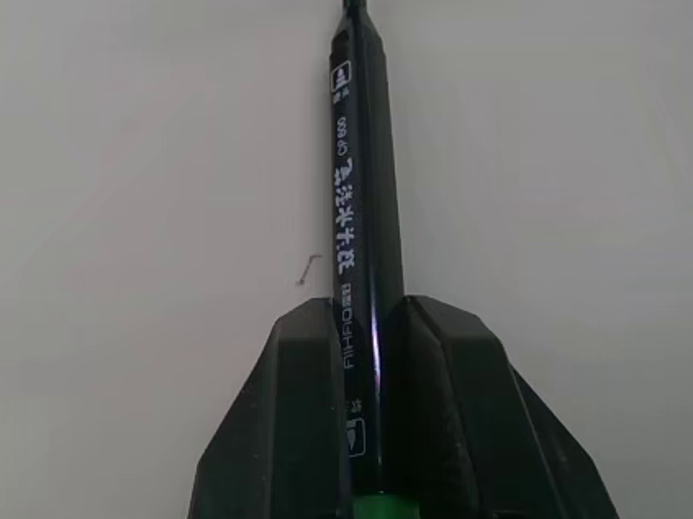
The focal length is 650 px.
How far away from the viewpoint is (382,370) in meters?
0.091

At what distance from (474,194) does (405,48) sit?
3.6cm

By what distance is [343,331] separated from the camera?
0.312 feet

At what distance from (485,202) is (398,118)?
24mm

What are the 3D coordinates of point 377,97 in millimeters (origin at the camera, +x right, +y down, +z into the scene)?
(5, -29, 115)

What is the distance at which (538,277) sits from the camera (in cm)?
10.1

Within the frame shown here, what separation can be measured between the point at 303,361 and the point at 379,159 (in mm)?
46

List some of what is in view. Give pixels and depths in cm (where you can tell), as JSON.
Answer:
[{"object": "pale table", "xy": [33, 117]}, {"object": "marker", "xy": [354, 182], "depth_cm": 10.7}]

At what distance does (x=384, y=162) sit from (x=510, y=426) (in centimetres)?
5.6

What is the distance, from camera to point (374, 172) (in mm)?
107

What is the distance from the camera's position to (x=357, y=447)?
0.085m

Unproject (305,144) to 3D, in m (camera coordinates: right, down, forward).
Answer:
(-0.008, -0.021, 0.122)

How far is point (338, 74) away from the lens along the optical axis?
0.120 meters

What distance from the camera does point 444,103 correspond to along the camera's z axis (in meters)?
0.120

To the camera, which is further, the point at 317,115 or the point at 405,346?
the point at 317,115

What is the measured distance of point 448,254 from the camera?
0.348 ft

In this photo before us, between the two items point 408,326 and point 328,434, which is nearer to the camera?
point 328,434
